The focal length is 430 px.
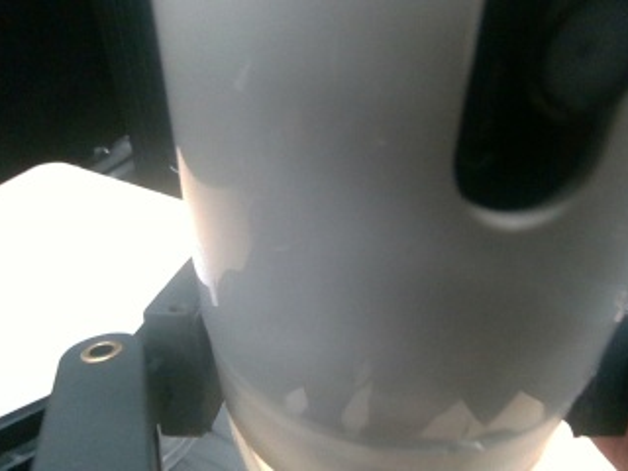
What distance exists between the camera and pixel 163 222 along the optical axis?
44.1 centimetres

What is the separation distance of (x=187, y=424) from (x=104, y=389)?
0.079 ft

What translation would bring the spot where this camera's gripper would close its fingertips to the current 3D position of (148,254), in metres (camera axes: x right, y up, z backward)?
(-0.168, -0.011, -0.293)

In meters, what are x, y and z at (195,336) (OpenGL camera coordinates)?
(-0.020, -0.017, -0.075)

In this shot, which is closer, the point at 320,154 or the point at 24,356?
the point at 320,154

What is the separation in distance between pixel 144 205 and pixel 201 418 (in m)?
0.420

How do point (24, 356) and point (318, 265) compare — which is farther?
point (24, 356)

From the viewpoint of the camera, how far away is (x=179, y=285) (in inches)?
3.27

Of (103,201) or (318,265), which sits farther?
(103,201)

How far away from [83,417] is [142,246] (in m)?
0.379

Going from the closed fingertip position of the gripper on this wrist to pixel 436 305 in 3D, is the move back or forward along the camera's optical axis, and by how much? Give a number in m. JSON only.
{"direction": "back", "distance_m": 0.066}

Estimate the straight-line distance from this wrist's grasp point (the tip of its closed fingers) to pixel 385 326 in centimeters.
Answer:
6.4

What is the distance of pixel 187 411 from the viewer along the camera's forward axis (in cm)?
7.9

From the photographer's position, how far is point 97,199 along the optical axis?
0.468 metres

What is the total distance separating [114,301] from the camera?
0.360m

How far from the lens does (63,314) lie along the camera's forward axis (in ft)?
1.143

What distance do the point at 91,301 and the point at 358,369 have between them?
1.183 ft

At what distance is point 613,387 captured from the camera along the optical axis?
7.2 cm

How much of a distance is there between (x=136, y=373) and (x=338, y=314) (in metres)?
0.034

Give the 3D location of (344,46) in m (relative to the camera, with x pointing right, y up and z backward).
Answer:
(0.003, 0.015, -0.034)

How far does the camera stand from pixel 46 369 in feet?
1.022

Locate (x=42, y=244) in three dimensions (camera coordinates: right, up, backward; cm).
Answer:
(-25.1, -0.8, -41.0)

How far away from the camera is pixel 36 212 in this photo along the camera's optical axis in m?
0.447

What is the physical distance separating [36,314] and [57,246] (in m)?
0.083

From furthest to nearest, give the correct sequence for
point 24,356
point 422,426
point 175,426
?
1. point 24,356
2. point 175,426
3. point 422,426

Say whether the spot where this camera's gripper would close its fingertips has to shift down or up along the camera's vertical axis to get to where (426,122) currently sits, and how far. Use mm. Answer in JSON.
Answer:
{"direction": "up", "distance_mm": 16}

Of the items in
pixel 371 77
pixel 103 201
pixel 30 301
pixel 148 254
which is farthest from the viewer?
pixel 103 201
